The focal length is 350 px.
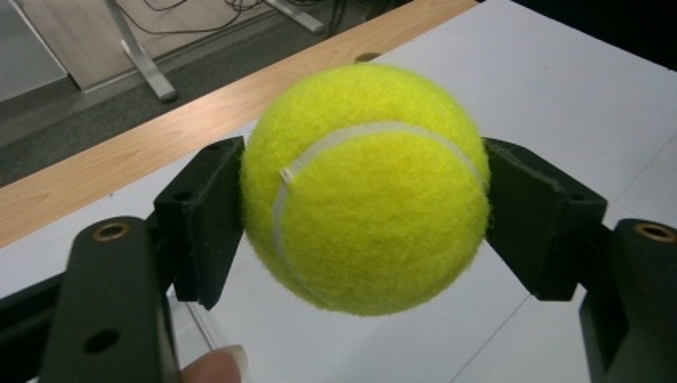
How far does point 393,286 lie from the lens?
8.7 centimetres

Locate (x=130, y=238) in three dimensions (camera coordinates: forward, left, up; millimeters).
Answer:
(71, 43, -10)

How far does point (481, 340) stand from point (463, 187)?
199mm

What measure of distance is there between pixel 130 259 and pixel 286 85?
411 mm

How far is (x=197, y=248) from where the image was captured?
7.7 centimetres

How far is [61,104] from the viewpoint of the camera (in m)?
1.406

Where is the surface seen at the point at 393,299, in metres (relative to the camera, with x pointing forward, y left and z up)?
(0.089, -0.015, -0.028)

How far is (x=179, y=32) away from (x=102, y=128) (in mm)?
720

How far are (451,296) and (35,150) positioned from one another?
5.120 feet

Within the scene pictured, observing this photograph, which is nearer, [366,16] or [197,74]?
[197,74]

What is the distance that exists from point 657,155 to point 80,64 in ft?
6.614

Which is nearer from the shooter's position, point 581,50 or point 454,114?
point 454,114

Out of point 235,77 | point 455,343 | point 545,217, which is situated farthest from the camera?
point 235,77

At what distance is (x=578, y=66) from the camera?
436 millimetres

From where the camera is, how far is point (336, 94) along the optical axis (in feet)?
0.281

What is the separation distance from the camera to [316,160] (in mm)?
80

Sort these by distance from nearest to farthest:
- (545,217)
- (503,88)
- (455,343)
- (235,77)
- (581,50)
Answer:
(545,217), (455,343), (503,88), (581,50), (235,77)

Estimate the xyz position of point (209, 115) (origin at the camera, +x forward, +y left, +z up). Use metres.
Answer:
(0.413, 0.152, 0.090)

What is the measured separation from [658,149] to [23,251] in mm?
599

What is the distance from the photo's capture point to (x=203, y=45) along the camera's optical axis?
1701 mm

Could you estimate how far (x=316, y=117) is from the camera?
8.4cm

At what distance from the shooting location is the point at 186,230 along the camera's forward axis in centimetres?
7.5

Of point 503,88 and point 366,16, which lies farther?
point 366,16
